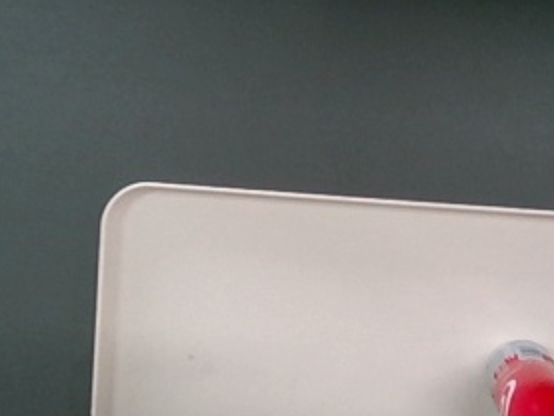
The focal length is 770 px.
Q1. the depth at the bottle at x=539, y=409 in centimetres? Just the number.
A1. 42.7

Q2. Determine the distance from the tray at x=311, y=351 to the spot at pixel x=193, y=293. [centimetres] Just the number.
A2. 9.9

Q3. Distance from the spot at pixel x=443, y=79 to the bottle at x=539, y=409 in centimetres? Just the number.
A3. 25.4

Q4. Are the camera and the tray at x=311, y=351 less than 44 centimetres apart? Yes or no?
A4. No.

Q5. Camera-to-spot at pixel x=107, y=395 range in centimetres? Just the number.
A5. 61.0

Q6. From this vantage point, how far off is the spot at pixel x=385, y=395 in centimetres? Just the number.
A6. 57.9

